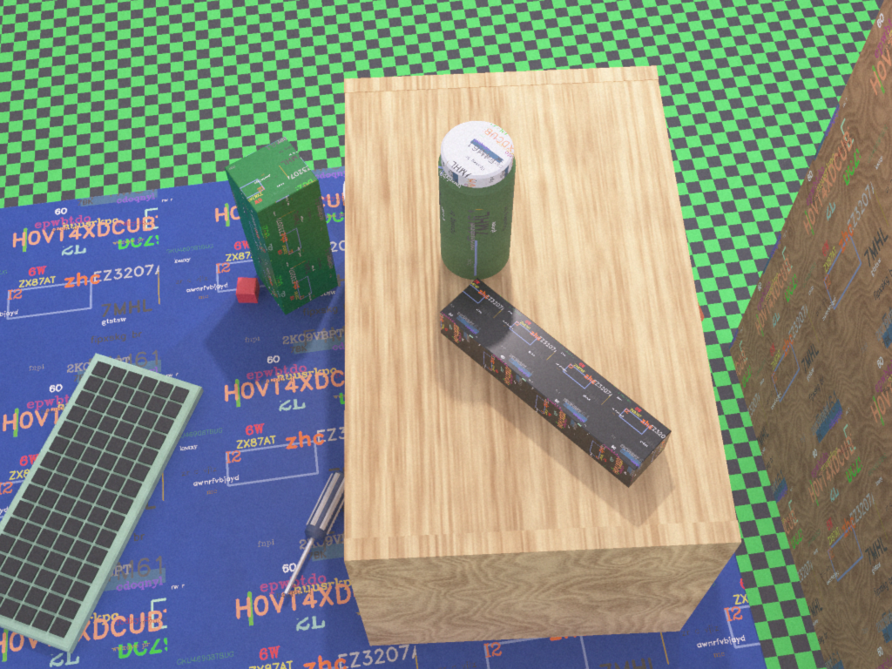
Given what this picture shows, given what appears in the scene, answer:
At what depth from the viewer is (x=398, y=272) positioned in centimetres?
96.7

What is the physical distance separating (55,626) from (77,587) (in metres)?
0.042

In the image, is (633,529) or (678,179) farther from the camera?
(678,179)

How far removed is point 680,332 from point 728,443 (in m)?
1.031

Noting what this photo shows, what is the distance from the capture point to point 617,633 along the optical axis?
1.083 metres

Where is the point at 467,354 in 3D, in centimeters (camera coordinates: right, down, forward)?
(1.8, 1.6, 92.4)

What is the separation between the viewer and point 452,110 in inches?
41.49

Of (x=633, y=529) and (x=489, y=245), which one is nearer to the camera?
(x=633, y=529)

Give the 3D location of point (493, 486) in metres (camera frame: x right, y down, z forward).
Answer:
(0.037, 0.120, 0.870)

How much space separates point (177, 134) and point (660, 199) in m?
1.478

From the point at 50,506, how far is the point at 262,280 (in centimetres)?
33.9

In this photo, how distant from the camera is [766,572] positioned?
1.795 metres

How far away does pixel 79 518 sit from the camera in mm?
1134

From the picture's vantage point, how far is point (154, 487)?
116.0 centimetres

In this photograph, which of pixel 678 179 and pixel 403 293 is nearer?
pixel 403 293

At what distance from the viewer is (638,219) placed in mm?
991

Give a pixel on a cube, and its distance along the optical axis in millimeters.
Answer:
[247, 290], 1254 millimeters

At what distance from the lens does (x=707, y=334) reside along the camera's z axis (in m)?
2.010
